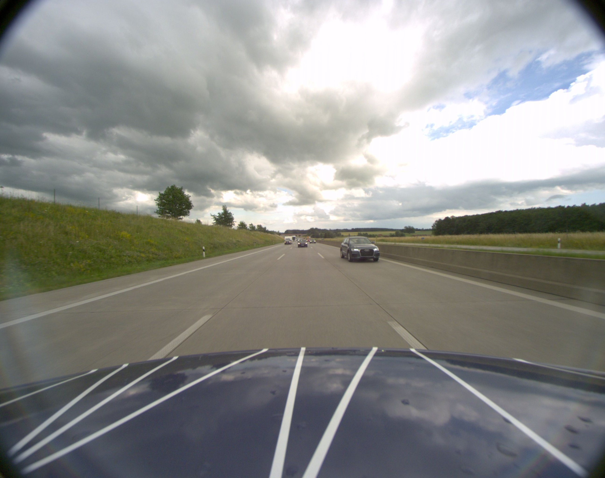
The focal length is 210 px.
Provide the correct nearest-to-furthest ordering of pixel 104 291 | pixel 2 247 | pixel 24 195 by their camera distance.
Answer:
pixel 104 291
pixel 2 247
pixel 24 195

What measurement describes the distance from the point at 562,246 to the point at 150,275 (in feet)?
123

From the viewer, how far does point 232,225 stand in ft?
232

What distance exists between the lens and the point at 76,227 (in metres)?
16.0

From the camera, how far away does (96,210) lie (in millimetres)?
21488

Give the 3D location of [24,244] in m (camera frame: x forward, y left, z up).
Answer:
(11.65, 15.31, -0.14)

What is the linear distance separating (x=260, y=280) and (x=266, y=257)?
11.1 metres

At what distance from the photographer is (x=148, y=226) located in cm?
2494

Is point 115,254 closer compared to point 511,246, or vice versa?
point 115,254

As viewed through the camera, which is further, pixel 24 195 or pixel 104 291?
pixel 24 195

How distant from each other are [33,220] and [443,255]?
80.6 feet

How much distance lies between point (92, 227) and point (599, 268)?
2653cm

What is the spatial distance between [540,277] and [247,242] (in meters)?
48.2

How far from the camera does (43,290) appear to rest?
781cm

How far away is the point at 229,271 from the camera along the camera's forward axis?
1154cm

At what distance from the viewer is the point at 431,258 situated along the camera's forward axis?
10.1m

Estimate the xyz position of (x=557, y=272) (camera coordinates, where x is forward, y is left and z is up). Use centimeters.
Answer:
(507, -606, -74)

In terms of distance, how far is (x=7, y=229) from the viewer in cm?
1182

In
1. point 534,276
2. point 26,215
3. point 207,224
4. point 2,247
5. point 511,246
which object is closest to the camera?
point 534,276

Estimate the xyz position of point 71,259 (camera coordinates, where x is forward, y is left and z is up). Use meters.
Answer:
(12.16, 13.32, -1.03)

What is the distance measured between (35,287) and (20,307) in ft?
16.5

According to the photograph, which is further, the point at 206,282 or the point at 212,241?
the point at 212,241

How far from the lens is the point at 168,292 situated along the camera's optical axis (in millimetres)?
7082
